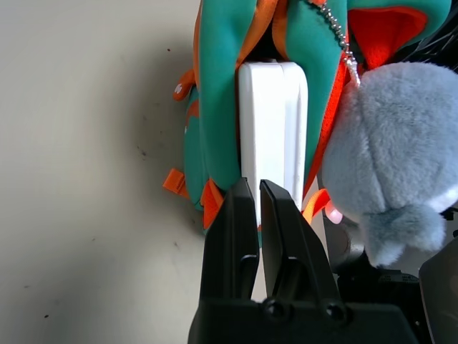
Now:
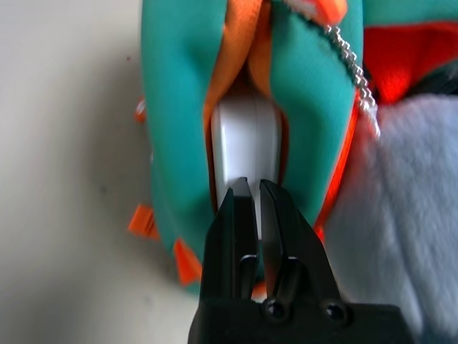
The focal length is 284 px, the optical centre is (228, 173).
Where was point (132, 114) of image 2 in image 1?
[171, 94]
